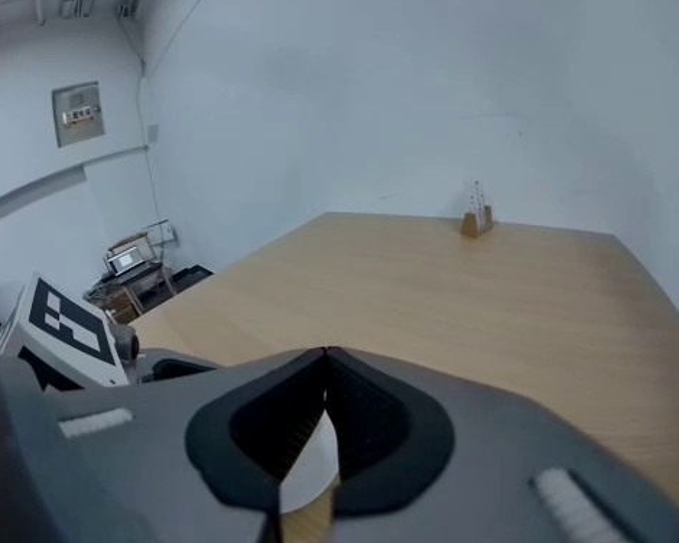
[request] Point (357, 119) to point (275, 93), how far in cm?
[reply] roughly 37.8 centimetres
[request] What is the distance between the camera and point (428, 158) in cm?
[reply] roughly 54.7 centimetres
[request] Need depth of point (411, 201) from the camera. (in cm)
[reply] roughly 64.3 centimetres
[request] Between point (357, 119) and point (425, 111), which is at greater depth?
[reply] point (357, 119)
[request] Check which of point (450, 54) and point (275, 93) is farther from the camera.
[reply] point (275, 93)
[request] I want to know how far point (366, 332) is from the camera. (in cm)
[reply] roughly 30.5 centimetres
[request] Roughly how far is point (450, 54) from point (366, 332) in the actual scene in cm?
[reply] roughly 67.9 centimetres
